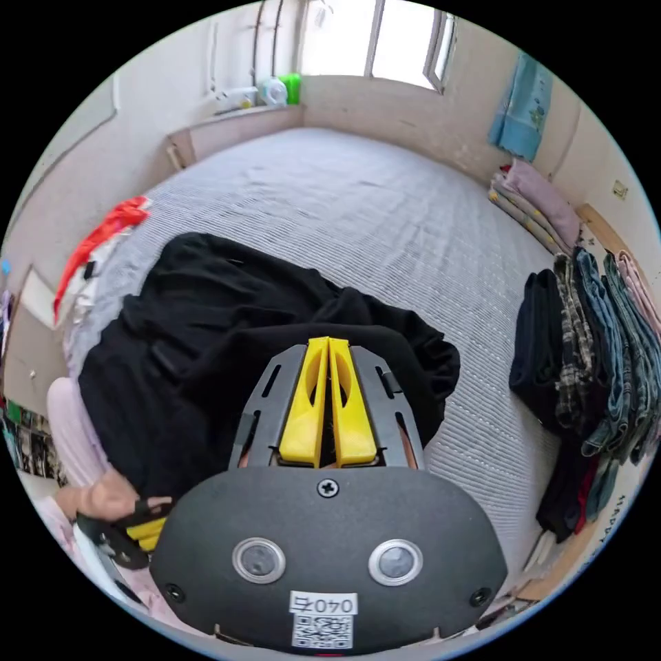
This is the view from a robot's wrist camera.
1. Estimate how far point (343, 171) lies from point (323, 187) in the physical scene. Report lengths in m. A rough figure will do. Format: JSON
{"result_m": 0.19}
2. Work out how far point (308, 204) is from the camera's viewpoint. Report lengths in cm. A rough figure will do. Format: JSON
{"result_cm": 44}
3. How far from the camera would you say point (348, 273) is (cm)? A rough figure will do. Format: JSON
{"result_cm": 34}
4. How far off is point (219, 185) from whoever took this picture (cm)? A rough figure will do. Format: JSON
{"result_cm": 49}
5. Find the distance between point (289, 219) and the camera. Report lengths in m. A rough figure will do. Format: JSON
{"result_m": 0.40}
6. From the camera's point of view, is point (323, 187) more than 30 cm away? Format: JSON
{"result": true}
